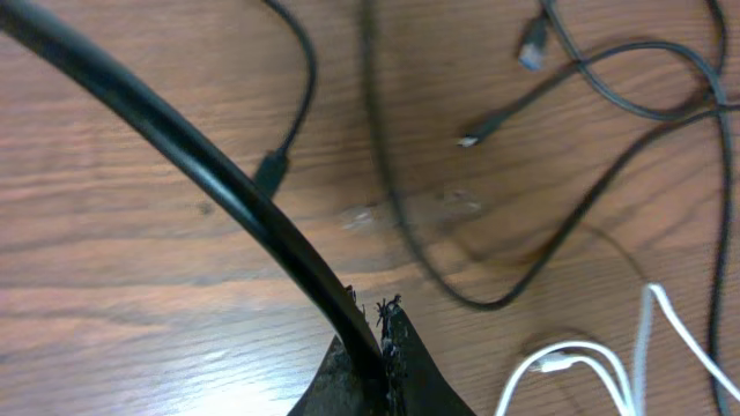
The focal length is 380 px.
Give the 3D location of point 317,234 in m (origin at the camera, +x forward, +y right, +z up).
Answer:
(0.213, -0.028, -0.016)

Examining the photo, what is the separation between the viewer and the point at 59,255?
19.2 centimetres

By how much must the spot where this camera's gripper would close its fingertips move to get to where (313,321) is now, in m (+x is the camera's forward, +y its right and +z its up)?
(0.113, -0.029, -0.029)

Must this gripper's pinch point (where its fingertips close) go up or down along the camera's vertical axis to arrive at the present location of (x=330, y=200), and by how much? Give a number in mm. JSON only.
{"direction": "up", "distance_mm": 38}

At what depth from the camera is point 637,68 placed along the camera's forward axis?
259mm

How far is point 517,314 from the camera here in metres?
0.227

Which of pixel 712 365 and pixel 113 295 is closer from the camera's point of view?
pixel 113 295

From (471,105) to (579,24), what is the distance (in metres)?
0.103

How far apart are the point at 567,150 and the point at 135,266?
0.874 feet

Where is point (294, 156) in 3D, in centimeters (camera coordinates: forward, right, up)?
(21.6, -4.2, 2.9)

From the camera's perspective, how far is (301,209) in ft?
0.700

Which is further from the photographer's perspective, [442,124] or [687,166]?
[687,166]

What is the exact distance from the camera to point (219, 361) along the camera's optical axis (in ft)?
0.652

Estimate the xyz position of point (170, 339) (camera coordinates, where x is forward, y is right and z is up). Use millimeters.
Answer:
(196, -103, -70)

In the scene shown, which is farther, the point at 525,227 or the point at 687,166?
the point at 687,166

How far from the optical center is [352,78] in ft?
0.741

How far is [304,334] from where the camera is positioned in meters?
0.207

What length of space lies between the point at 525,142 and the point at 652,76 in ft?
0.370

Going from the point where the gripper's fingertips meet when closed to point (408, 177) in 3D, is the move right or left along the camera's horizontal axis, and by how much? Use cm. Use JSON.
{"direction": "right", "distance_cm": 2.5}

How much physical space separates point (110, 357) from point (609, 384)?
287 mm

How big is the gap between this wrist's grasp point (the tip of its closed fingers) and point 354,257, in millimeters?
121

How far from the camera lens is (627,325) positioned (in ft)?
0.780

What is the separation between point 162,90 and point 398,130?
0.136m

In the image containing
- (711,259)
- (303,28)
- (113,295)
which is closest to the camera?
(113,295)

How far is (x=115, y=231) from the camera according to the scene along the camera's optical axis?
197 millimetres

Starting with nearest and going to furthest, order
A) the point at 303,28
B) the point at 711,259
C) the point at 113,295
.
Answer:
the point at 113,295 < the point at 303,28 < the point at 711,259

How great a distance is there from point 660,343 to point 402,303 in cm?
17.4
